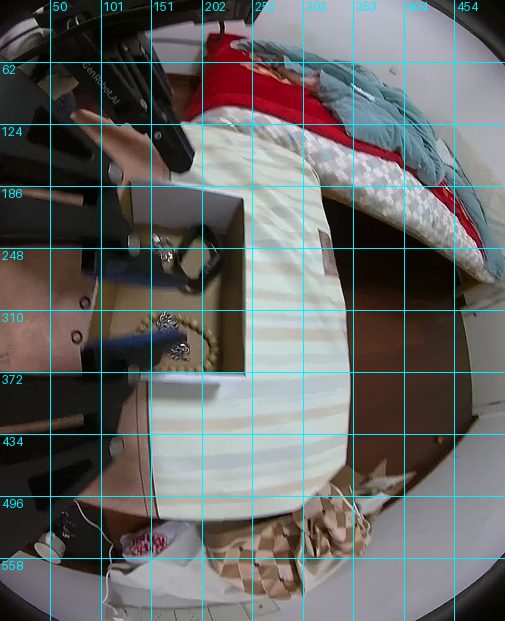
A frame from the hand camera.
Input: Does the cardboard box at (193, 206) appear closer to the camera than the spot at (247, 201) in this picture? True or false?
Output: true
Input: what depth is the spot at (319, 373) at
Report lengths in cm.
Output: 26.8 centimeters
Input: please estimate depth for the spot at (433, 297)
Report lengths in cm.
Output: 122.4 centimeters
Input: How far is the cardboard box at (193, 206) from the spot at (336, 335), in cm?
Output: 23.2 centimeters
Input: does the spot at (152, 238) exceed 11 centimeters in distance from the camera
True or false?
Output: true
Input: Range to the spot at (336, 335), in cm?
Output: 29.2 centimeters
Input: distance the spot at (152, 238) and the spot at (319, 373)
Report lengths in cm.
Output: 25.1 centimeters
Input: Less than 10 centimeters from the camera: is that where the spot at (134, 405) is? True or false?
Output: false
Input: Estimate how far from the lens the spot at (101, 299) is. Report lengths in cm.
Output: 16.9 centimeters
